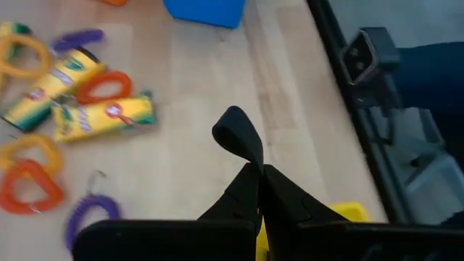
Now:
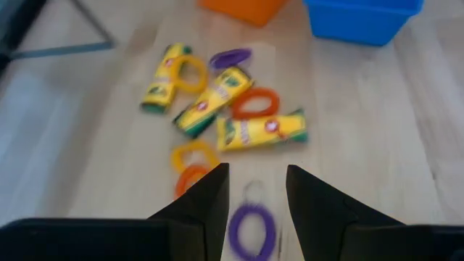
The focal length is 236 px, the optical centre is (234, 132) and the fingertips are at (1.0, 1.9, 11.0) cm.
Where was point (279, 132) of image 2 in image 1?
[122, 116]
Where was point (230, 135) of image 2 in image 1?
[68, 125]
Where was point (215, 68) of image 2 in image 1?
[58, 51]
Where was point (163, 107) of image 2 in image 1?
out of view
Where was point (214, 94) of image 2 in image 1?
[54, 80]
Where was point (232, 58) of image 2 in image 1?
[77, 39]
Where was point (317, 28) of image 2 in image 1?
[173, 10]
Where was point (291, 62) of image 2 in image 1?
[148, 44]
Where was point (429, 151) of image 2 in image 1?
[266, 123]
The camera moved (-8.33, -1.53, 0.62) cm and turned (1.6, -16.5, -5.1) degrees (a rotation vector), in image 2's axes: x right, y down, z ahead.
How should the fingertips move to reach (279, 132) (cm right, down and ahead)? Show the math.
Same point in image 1: (122, 116)
Lens distortion: small
Corrected for the turn = (122, 116) rotated by (-1.6, 16.5, 5.1) degrees = (199, 118)
Shift in x = 199 - 279 = -80 px
Pixels from centre = 199 - 234 = -35 px
Depth = (focal length · move right - pixels from centre · move ahead) / shift = (236 · (-8.33) - (-35) · 0.62) / (-80) = (-1965.88 - (-21.7)) / (-80) = -1944.18 / (-80) = 24.3 cm
Right of the camera = (x - centre x) · depth / focal length = (279 - 234) · 24.3 / 236 = 4.6 cm
Down from the camera = (y - centre y) · depth / focal length = (132 - 132) · 24.3 / 236 = 0.0 cm
From the fingertips = (right, down, depth) - fingertips = (4.6, 0.0, 24.3) - (1.0, 1.9, 11.0) = (3.6, -1.9, 13.3) cm
If I closed now, would that point be between the fingertips? no
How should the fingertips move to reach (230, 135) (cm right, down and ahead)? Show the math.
Same point in image 1: (68, 125)
Lens distortion: small
Corrected for the turn = (68, 125) rotated by (-1.6, 16.5, 5.1) degrees = (155, 122)
Shift in x = 155 - 230 = -75 px
Pixels from centre = 155 - 234 = -79 px
Depth = (focal length · move right - pixels from centre · move ahead) / shift = (236 · (-8.33) - (-79) · 0.62) / (-75) = (-1965.88 - (-48.98)) / (-75) = -1916.9 / (-75) = 25.6 cm
Right of the camera = (x - centre x) · depth / focal length = (230 - 234) · 25.6 / 236 = -0.4 cm
Down from the camera = (y - centre y) · depth / focal length = (135 - 132) · 25.6 / 236 = 0.3 cm
From the fingertips = (right, down, depth) - fingertips = (-0.4, 0.3, 25.6) - (1.0, 1.9, 11.0) = (-1.4, -1.6, 14.6) cm
If I closed now, would that point be between the fingertips? no
